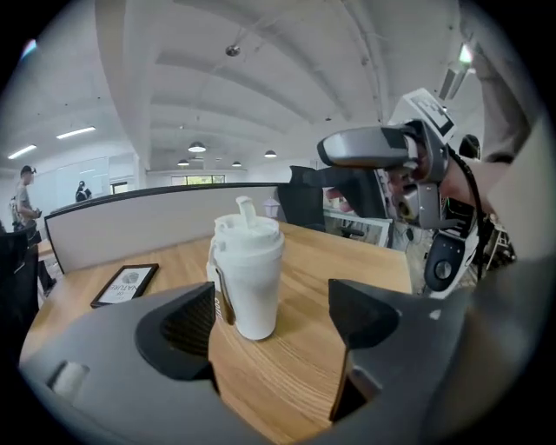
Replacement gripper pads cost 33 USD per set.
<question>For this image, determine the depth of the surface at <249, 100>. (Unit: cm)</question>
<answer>319.6 cm.</answer>
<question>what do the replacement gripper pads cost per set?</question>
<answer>They cost 33 USD per set.</answer>
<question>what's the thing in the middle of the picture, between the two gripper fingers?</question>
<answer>It's a white tumbler with a lid and a spout or straw on top.</answer>
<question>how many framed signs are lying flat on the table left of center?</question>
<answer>There is one black-framed sign lying on the table.</answer>
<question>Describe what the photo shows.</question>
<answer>A fisheye gripper view of a wooden table with a white tumbler between the jaws, a black-framed card to the left, another handheld device at the right, and a bright open room with hanging lamps behind.</answer>
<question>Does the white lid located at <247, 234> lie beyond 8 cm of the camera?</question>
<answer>Yes.</answer>
